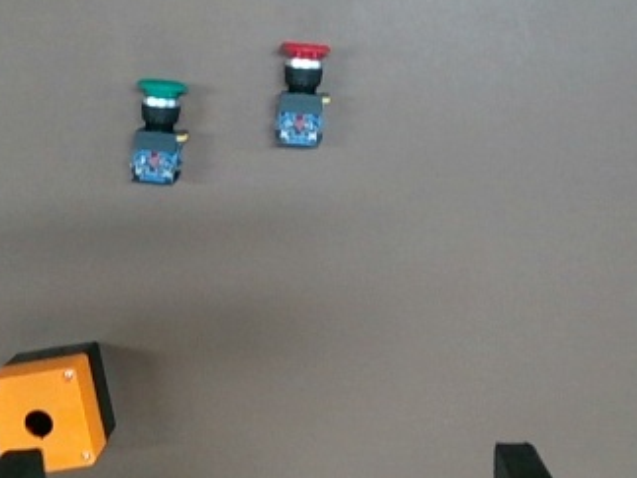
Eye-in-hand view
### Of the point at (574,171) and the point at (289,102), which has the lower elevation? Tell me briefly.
The point at (574,171) is lower.

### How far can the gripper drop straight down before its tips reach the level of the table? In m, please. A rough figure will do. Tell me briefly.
I'd estimate 0.45 m.

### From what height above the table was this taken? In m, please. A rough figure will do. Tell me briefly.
It's 0.60 m up.

